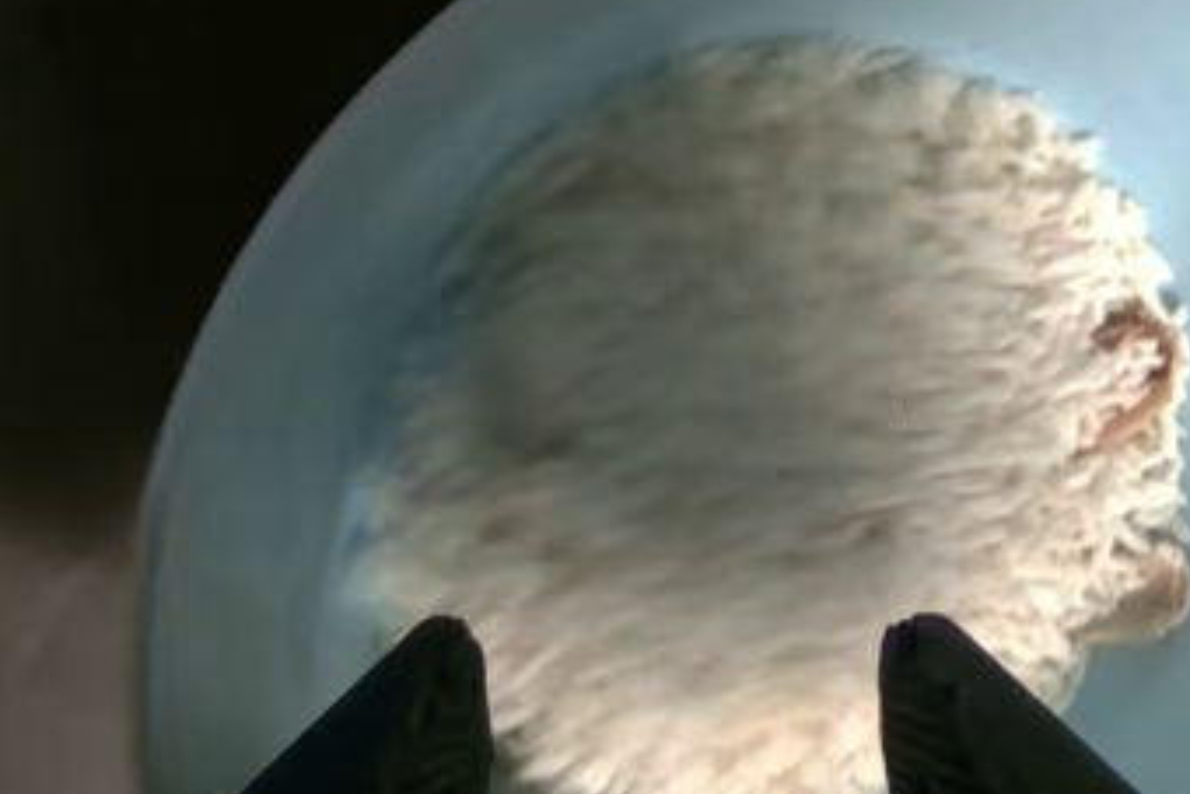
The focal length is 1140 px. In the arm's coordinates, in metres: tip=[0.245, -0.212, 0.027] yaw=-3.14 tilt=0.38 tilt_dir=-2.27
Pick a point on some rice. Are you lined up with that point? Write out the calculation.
Rice: at (799, 383)
Spot straight below the gripper: (599, 544)
Error right in the image ≈ 0.022 m
Error up in the image ≈ 0.017 m
Image right, in the arm's axes = (cos(yaw), sin(yaw)) = (cos(-3.14), sin(-3.14)) = (-1.000, -0.002)
Image up, in the arm's axes = (-sin(yaw), cos(yaw)) = (0.002, -1.000)
Move = error right · image right + error up · image up = 0.022 · (-1.000, -0.002) + 0.017 · (0.002, -1.000) = (-0.022, -0.017) m
Goal = tip + move = (0.245, -0.212) + (-0.022, -0.017) = (0.223, -0.229) m
Distance to move = √((-0.022)² + (-0.017)²) = 0.028 m
Lined up (within 0.02 m)? 0.028 ≥ 0.02, so no
